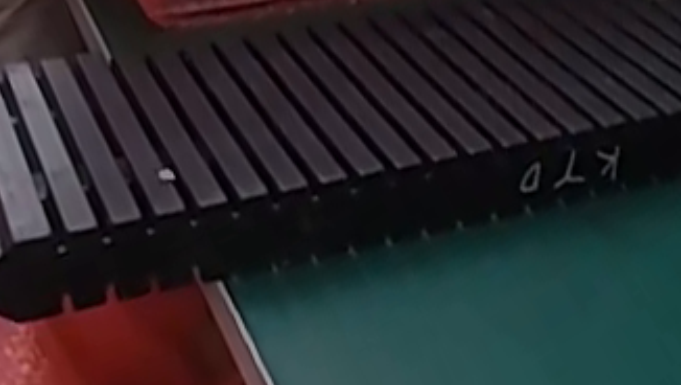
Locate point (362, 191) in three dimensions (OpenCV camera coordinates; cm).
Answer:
(0.8, 0.0, 45.8)

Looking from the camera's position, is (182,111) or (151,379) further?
(151,379)

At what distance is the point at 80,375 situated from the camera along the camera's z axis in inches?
44.25

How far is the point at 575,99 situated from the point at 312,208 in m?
0.133

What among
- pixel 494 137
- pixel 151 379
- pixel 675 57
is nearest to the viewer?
pixel 494 137

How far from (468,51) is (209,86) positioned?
0.390ft

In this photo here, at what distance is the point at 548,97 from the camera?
1.691 feet

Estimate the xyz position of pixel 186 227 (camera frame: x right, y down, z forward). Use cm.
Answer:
(-5.4, 1.2, 43.9)

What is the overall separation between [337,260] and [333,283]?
0.58 inches

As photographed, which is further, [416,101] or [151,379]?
[151,379]

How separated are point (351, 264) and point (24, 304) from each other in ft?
0.385

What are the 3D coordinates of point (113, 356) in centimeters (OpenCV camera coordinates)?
(-20.4, 14.7, 113.3)

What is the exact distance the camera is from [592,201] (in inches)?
19.90

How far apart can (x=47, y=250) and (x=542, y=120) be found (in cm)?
19.9

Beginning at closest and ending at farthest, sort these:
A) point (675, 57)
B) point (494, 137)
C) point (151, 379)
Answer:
point (494, 137) < point (675, 57) < point (151, 379)

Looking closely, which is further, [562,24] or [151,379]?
[151,379]

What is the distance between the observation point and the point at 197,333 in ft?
3.695

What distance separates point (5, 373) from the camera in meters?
1.106

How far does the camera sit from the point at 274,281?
0.453 m

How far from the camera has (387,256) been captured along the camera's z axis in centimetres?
47.2

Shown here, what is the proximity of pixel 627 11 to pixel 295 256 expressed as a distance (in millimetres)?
228

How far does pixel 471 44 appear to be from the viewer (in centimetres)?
55.0

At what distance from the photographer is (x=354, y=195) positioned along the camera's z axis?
0.457 m
